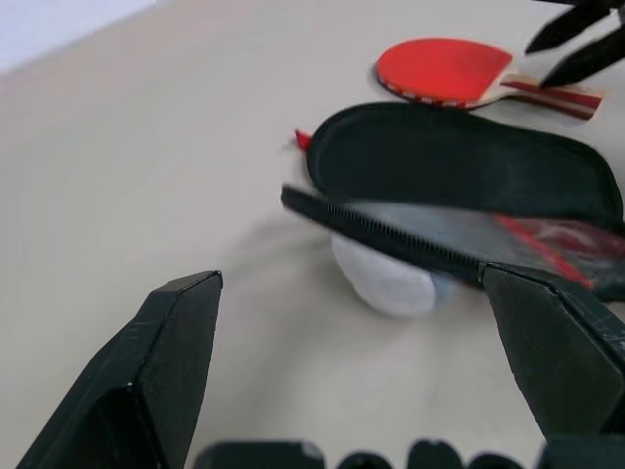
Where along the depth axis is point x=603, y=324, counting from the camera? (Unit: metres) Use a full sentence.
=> Point x=603, y=324 is at a depth of 0.065 m.
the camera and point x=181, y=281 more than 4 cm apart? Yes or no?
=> yes
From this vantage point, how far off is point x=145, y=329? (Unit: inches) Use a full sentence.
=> Measured from the camera, point x=145, y=329 is 2.7 in away.
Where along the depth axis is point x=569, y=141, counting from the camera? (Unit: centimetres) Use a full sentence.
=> The camera sees point x=569, y=141 at a depth of 32.4 cm.
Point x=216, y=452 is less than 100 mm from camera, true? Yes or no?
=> yes
